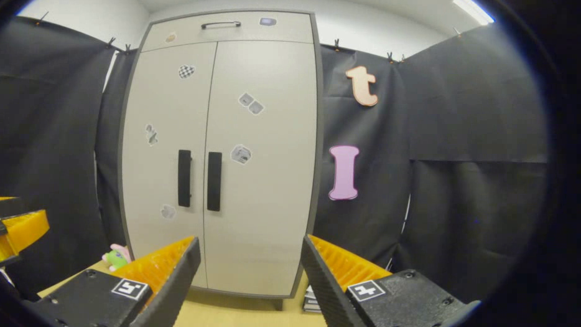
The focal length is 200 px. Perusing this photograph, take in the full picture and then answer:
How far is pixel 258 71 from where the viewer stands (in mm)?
427

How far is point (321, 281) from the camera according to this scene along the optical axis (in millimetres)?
102

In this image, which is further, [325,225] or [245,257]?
[325,225]

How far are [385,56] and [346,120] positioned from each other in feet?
2.132

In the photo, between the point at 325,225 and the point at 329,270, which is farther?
the point at 325,225

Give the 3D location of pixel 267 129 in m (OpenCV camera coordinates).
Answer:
(-0.049, -0.084, 0.434)

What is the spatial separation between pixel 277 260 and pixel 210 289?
24.7 cm

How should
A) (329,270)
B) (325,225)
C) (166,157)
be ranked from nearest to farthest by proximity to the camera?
(329,270)
(166,157)
(325,225)

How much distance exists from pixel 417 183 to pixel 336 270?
1.131m

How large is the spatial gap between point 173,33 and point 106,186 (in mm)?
1024

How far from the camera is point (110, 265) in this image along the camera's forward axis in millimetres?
464

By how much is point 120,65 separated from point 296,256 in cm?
145.0

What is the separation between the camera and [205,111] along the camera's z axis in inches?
16.50

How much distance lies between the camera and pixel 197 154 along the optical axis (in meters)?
0.422

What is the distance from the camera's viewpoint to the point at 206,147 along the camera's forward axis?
1.391 ft

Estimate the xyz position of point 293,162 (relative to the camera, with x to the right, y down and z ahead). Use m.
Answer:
(0.008, -0.003, 0.442)

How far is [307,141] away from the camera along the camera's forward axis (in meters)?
0.442

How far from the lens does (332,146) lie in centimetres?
100.1

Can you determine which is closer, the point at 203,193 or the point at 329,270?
the point at 329,270

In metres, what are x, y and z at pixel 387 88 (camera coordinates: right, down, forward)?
(0.606, -0.491, 1.025)

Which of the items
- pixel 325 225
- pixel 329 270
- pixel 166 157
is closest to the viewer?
pixel 329 270

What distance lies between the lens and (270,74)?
1.411 feet

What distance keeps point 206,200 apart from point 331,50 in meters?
1.150
